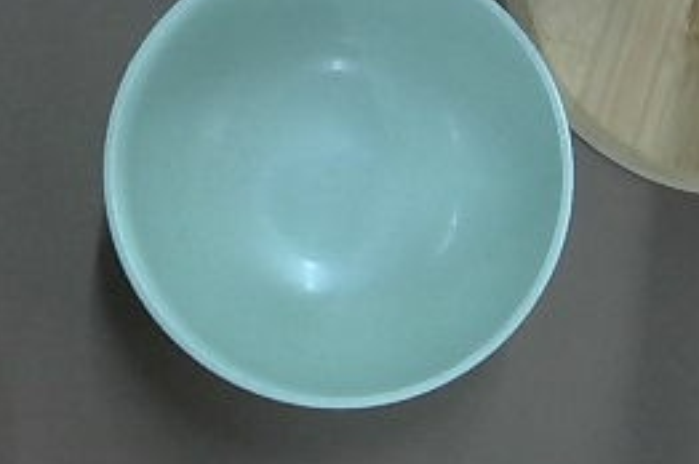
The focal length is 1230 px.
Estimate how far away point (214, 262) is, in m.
0.385
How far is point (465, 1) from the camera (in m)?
0.362
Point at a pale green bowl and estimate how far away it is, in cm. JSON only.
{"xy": [340, 156], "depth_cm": 40.2}
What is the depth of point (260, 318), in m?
0.378
